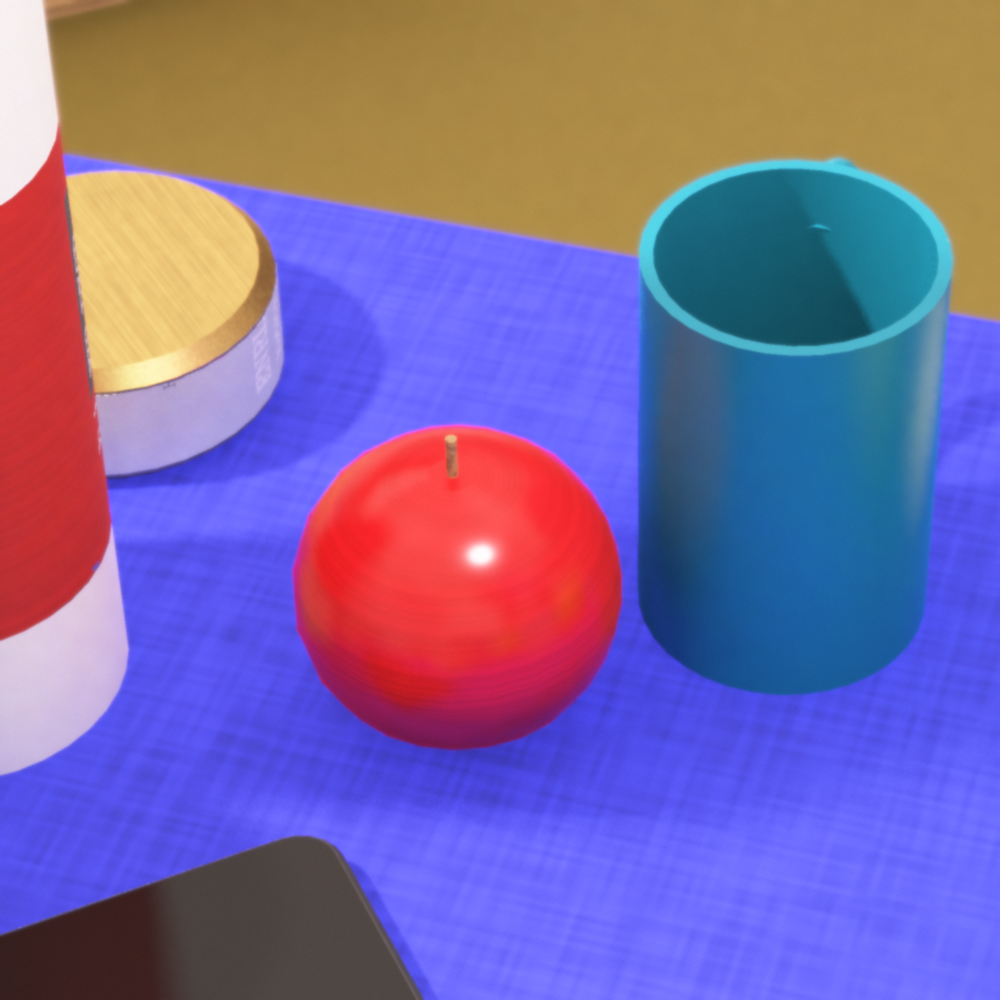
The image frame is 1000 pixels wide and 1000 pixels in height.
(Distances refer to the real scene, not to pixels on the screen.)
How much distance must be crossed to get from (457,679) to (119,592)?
9.4 cm

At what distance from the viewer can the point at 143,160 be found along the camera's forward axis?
2328 millimetres

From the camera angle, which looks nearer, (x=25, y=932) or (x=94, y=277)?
(x=25, y=932)

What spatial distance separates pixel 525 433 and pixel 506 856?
13.8 cm

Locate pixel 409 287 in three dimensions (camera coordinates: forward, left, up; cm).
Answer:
(91.0, 2.3, 5.4)

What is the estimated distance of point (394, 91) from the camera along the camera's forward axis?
2.378 metres

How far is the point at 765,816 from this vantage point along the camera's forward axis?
77.2 centimetres

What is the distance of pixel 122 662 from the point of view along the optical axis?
2.644ft

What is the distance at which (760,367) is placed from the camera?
736 millimetres

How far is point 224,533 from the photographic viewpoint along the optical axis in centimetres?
84.3

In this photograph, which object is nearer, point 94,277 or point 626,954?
point 626,954

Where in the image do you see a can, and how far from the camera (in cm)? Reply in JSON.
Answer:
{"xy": [173, 316], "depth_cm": 84.8}

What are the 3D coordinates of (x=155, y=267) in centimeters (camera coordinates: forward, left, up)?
(86.2, 8.4, 5.6)

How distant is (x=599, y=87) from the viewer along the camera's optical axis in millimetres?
2376

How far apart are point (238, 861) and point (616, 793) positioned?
8.5cm

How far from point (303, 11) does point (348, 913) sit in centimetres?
176.1

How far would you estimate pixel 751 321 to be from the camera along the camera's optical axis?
807mm

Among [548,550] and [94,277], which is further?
[94,277]
